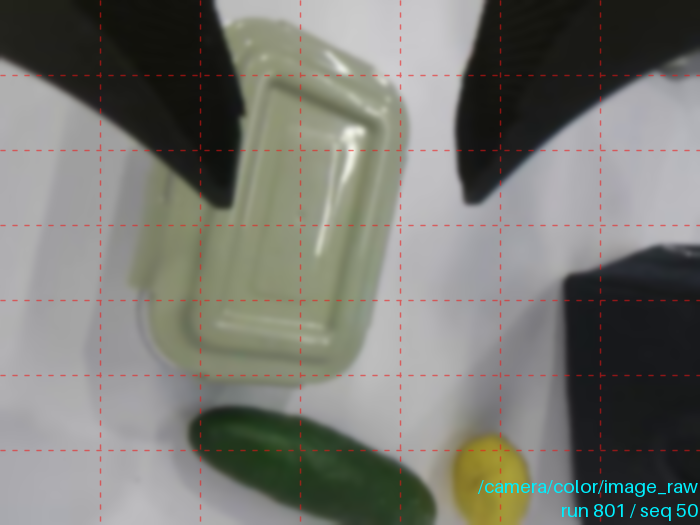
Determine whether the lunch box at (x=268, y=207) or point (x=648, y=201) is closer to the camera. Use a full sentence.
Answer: Between the lunch box at (x=268, y=207) and point (x=648, y=201), the one closer to the camera is the lunch box at (x=268, y=207).
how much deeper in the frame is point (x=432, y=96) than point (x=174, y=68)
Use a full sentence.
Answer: From the viewpoint, point (x=432, y=96) is farther than point (x=174, y=68) by approximately 25.0 cm.
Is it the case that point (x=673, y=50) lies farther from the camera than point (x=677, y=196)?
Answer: nope
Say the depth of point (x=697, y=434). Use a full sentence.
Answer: Point (x=697, y=434) has a depth from the camera of 34.0 cm.
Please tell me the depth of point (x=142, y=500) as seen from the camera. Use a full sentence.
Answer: Along the camera's viewing axis, point (x=142, y=500) is 26.4 cm out.
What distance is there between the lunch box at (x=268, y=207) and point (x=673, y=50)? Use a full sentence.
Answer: Point (x=673, y=50) lies at a distance from the lunch box at (x=268, y=207) of about 16.8 cm.
